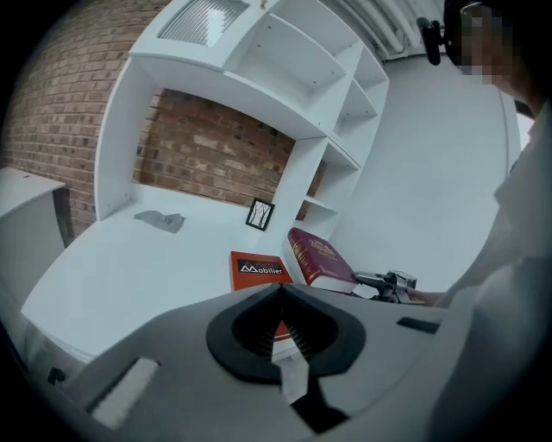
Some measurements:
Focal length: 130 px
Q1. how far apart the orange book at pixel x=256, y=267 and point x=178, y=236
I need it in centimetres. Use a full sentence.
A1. The distance of the orange book at pixel x=256, y=267 from point x=178, y=236 is about 28.4 cm.

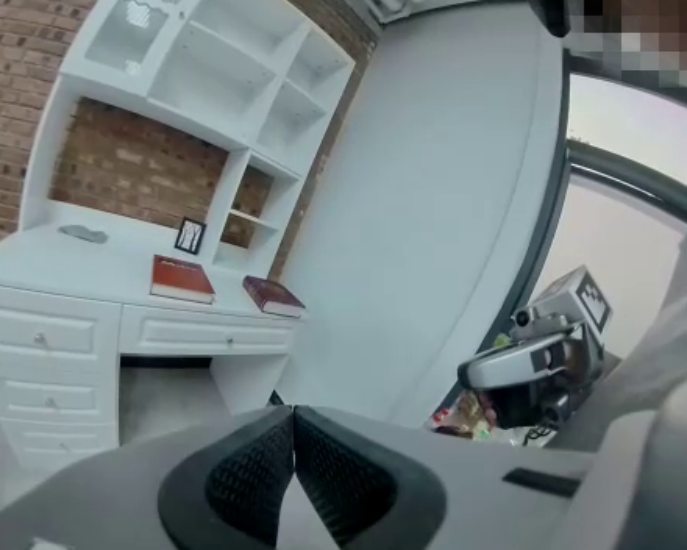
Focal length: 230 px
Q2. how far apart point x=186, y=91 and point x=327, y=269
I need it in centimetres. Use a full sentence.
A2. The distance of point x=186, y=91 from point x=327, y=269 is about 108.0 cm.

